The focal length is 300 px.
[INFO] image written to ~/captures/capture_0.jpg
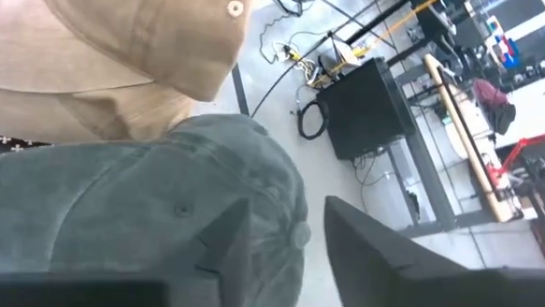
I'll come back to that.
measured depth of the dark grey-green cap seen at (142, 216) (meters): 0.14
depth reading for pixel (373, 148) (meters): 2.11
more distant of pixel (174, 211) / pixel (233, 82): pixel (233, 82)
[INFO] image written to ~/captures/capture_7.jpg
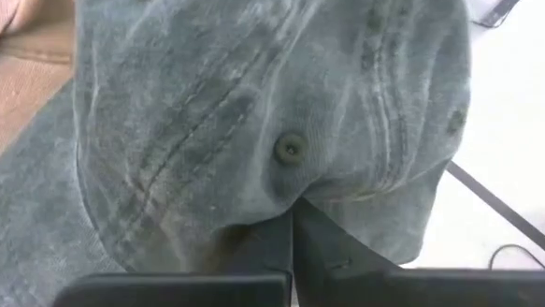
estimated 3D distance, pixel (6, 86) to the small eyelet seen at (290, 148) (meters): 0.14
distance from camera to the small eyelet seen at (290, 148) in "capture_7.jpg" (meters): 0.09
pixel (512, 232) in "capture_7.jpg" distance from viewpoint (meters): 1.35
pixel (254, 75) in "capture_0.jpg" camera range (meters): 2.12
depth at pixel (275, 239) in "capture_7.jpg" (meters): 0.07
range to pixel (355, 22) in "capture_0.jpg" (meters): 3.51
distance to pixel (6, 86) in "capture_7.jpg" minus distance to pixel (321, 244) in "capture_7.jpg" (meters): 0.07
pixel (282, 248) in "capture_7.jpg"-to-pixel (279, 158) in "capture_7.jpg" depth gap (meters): 0.02
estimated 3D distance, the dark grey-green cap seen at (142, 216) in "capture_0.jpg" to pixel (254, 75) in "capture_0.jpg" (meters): 2.06
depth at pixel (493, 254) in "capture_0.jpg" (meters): 3.23
